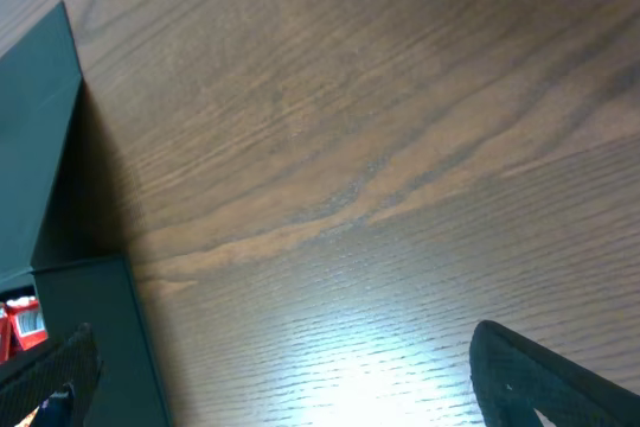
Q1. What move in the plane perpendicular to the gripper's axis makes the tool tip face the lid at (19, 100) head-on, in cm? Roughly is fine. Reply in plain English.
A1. Approximately 27 centimetres to the left and 1 centimetre up.

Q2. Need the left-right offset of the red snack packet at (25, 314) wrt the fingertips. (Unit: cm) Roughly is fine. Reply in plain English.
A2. My estimate is 22 centimetres to the left.

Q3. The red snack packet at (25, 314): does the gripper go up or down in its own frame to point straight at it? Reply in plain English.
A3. In the gripper frame, pointing straight at the red snack packet at (25, 314) requires the gripper to move down.

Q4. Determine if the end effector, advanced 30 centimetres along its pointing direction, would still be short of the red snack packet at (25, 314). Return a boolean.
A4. False

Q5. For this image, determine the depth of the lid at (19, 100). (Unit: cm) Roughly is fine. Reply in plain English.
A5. I'd say 39 centimetres.

